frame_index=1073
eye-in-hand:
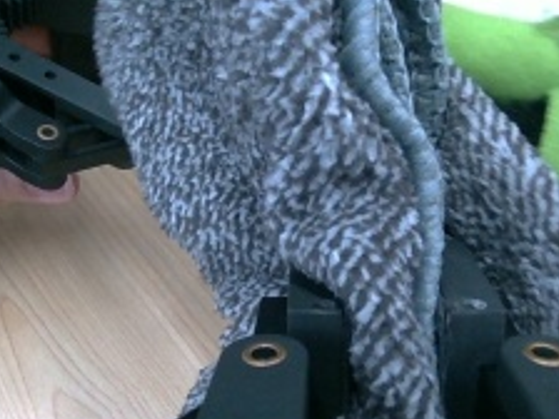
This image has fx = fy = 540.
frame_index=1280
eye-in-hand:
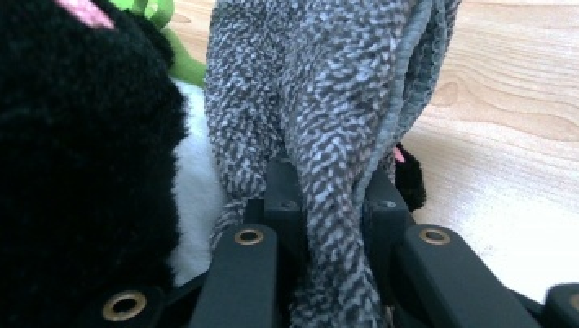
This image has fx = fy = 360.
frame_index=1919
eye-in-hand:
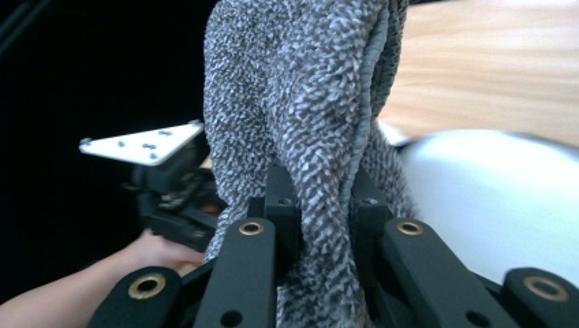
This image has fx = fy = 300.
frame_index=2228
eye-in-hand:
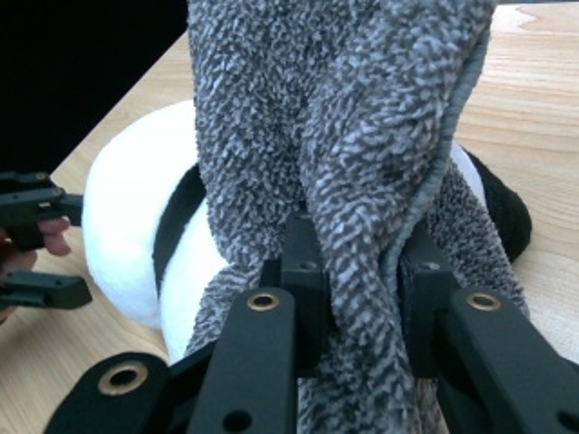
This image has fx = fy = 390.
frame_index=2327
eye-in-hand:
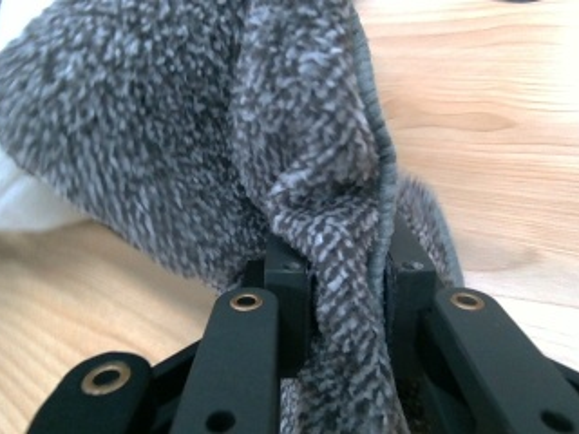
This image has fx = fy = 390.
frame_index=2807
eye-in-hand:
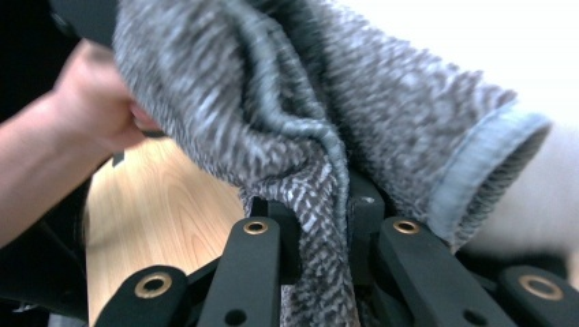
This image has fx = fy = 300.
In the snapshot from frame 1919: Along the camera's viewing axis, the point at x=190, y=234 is 244 mm out.
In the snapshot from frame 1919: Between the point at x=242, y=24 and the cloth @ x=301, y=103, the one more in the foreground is the cloth @ x=301, y=103.
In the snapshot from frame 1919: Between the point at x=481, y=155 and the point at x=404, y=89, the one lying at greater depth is the point at x=404, y=89.
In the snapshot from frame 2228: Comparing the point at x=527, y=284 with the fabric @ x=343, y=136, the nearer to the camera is the fabric @ x=343, y=136.
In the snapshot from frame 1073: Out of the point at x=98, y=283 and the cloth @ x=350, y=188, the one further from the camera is the point at x=98, y=283.
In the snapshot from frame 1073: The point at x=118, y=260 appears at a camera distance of 253 mm.
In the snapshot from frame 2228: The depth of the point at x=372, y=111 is 77 mm.
